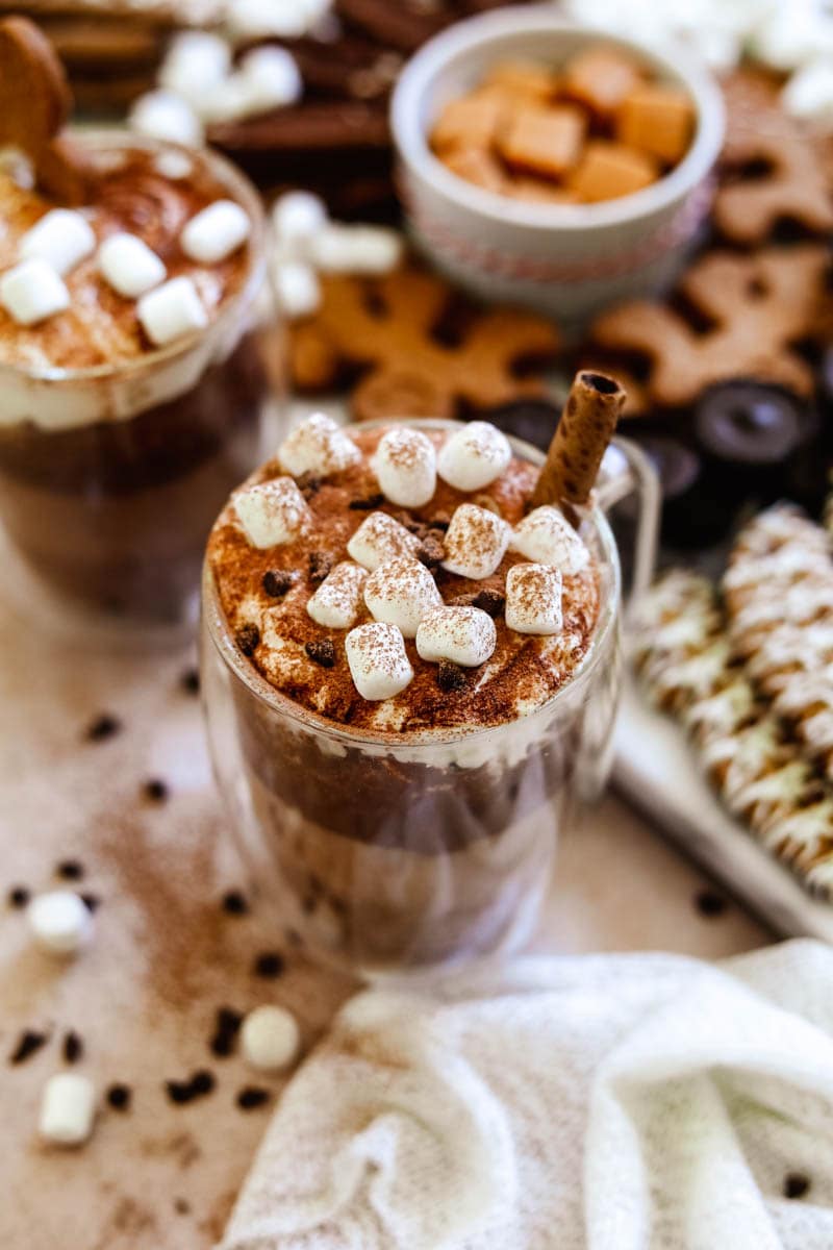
What depth does the camera see the caramel cube @ [611, 171] at? Answer: 20 inches.
What's the range from the camera to the gingerbread cookie @ [414, 348]? Answer: 20 inches.
Pick the farther one: the clear glass mug @ [419, 796] or point [182, 373]. Answer: Point [182, 373].
The rolled wafer cookie stick @ [580, 440] — depth? Answer: 15 inches.
How far does point [439, 1009] lie from the point of view of this shot? Answer: 17 inches.
